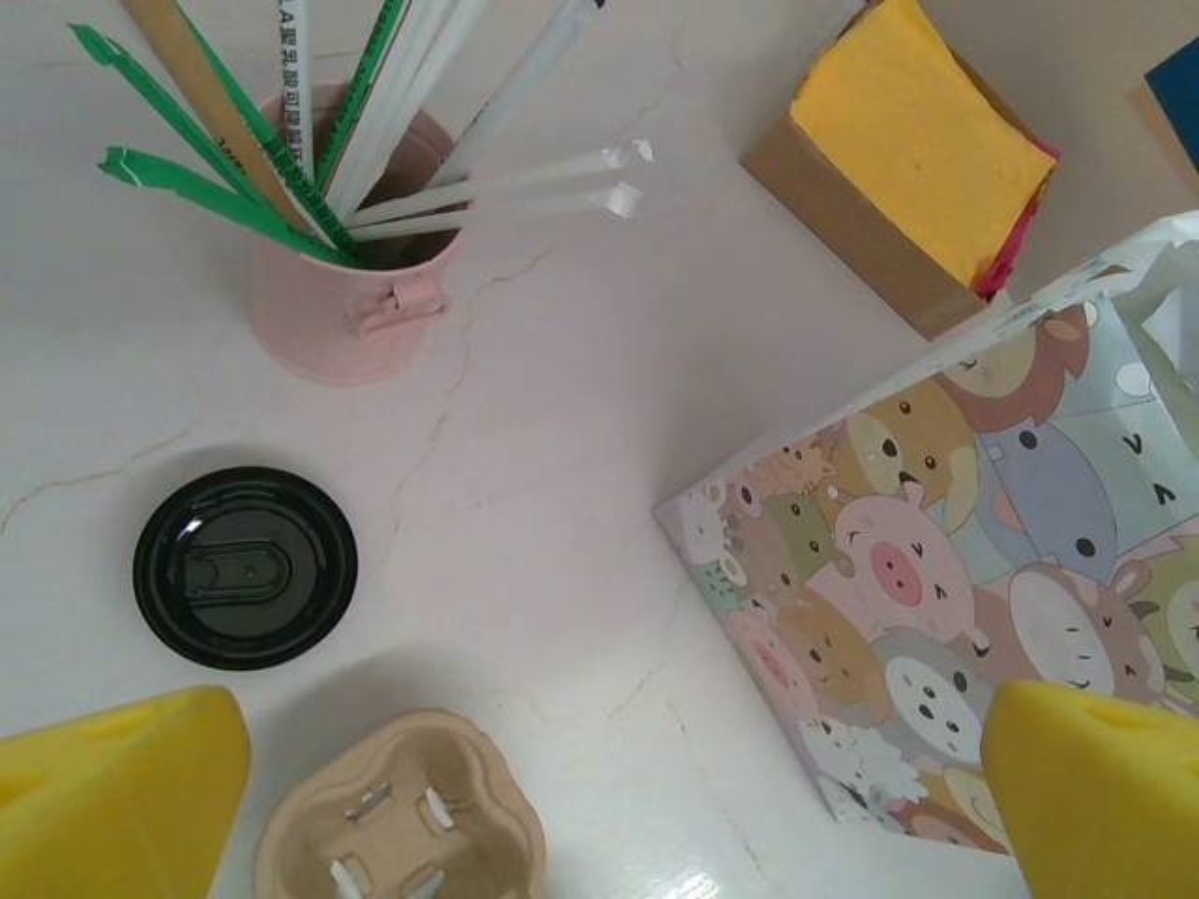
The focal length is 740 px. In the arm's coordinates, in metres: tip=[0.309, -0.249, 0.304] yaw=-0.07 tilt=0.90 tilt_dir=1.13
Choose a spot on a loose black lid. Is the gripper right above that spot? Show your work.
Loose black lid: at (244, 566)
Where the gripper would land: (373, 730)
Gap right in the picture ≈ -0.059 m
Gap up in the picture ≈ 0.070 m
Picture right, in the arm's axes = (cos(yaw), sin(yaw)) = (cos(-0.07), sin(-0.07)) = (0.998, -0.070)
Picture up, in the arm's axes = (-sin(yaw), cos(yaw)) = (0.070, 0.998)
Move = gap right × picture right + gap up × picture up = -0.059 × (0.998, -0.070) + 0.070 × (0.070, 0.998) = (-0.054, 0.074) m
Target = tip + move = (0.309, -0.249) + (-0.054, 0.074) = (0.255, -0.175) m
Distance to move = √((-0.054)² + 0.074²) = 0.092 m
Lined up (within 0.02 m)? 0.092 ≥ 0.02, so no
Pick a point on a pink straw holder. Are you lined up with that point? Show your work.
Pink straw holder: at (355, 281)
Where the gripper would land: (373, 730)
Gap right in the picture ≈ -0.032 m
Gap up in the picture ≈ 0.164 m
Picture right, in the arm's axes = (cos(yaw), sin(yaw)) = (cos(-0.07), sin(-0.07)) = (0.998, -0.070)
Picture up, in the arm's axes = (-sin(yaw), cos(yaw)) = (0.070, 0.998)
Move = gap right × picture right + gap up × picture up = -0.032 × (0.998, -0.070) + 0.164 × (0.070, 0.998) = (-0.020, 0.166) m
Target = tip + move = (0.309, -0.249) + (-0.020, 0.166) = (0.289, -0.083) m
Distance to move = √((-0.020)² + 0.166²) = 0.167 m
Lined up (within 0.02 m)? 0.167 ≥ 0.02, so no
